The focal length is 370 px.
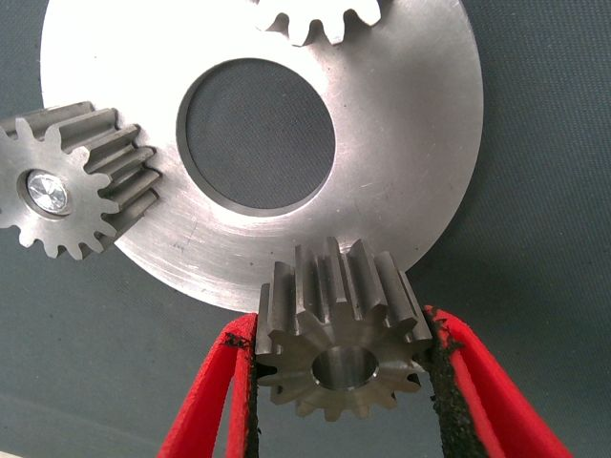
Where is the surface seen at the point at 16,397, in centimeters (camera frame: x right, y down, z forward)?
(-15.8, 9.3, 19.5)

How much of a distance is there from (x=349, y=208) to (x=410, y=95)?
0.131 ft

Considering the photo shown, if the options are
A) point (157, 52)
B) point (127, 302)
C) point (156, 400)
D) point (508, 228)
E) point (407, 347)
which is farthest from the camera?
point (156, 400)

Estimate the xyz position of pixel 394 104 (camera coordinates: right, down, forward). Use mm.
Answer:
(25, -35, 108)

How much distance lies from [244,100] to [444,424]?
0.103 m

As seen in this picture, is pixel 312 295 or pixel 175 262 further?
pixel 175 262

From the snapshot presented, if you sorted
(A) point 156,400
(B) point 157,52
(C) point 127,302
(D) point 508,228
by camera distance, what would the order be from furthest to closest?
(A) point 156,400, (C) point 127,302, (D) point 508,228, (B) point 157,52

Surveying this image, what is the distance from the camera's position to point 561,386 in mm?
166

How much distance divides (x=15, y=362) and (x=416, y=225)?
0.673 ft

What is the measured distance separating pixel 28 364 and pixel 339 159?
189 millimetres

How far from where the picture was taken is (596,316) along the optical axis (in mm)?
147

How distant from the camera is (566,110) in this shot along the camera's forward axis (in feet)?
0.371

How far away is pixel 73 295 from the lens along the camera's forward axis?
0.525 feet

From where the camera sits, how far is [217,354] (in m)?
0.077

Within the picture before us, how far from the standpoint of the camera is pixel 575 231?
0.430 ft

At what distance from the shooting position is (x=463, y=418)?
0.221 feet

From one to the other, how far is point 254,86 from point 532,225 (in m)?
0.108

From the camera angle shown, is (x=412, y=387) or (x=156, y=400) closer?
(x=412, y=387)

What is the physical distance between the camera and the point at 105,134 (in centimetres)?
10.7

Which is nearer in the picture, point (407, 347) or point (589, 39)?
point (407, 347)

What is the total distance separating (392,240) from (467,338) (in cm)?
5.5

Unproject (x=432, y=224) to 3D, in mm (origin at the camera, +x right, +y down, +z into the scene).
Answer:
(41, 0, 125)

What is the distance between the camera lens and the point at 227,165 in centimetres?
12.6
